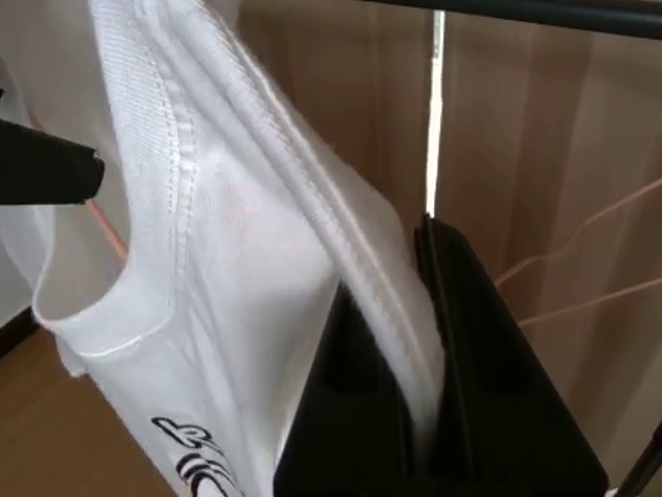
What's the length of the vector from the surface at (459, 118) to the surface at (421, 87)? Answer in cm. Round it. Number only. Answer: 7
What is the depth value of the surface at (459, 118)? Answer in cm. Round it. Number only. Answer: 73
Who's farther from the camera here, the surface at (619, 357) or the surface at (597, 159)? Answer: surface at (619, 357)
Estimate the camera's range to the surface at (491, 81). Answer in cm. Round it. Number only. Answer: 66
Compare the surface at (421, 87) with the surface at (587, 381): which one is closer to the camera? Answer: surface at (421, 87)
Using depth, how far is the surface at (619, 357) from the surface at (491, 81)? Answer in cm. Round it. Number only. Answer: 56
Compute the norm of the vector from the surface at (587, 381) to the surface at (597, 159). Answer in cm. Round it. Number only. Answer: 52
